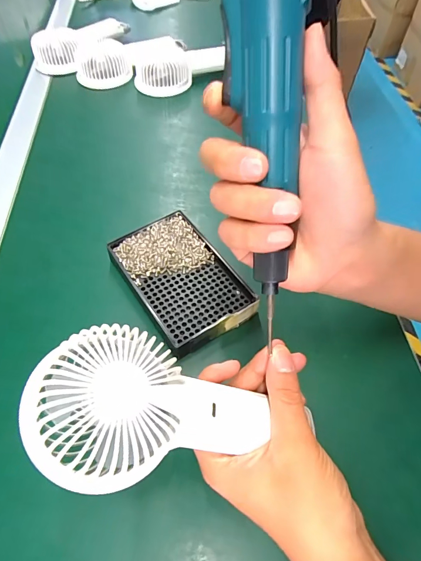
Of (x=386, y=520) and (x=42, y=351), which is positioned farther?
(x=42, y=351)

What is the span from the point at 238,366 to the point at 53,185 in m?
0.335

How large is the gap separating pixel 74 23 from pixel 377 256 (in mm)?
850

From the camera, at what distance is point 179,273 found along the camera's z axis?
33.5 centimetres

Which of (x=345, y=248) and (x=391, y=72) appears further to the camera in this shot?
(x=391, y=72)

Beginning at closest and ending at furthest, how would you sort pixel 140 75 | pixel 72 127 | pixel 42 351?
pixel 42 351 < pixel 72 127 < pixel 140 75

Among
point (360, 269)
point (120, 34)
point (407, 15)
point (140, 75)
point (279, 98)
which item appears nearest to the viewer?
point (279, 98)

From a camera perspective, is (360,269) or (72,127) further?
(72,127)

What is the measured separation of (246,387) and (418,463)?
0.477ft

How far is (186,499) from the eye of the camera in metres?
0.241

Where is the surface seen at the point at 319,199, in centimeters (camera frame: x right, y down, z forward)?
(6.0, -4.4, 19.4)

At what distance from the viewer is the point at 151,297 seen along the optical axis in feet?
1.053

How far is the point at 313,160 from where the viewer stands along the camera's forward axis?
19.0cm

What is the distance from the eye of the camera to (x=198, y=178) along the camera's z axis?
436mm

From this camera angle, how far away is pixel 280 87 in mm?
183

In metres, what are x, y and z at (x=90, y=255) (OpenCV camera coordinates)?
(-0.130, -0.026, 0.367)

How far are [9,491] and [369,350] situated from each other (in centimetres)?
31.0

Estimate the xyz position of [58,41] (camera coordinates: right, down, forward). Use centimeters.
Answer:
(-24.1, -37.6, 55.4)

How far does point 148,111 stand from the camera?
1.708 feet

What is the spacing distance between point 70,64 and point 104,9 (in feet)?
0.841

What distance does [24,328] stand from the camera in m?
0.308

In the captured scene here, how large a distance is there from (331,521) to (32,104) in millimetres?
700

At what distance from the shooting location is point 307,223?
0.203 m
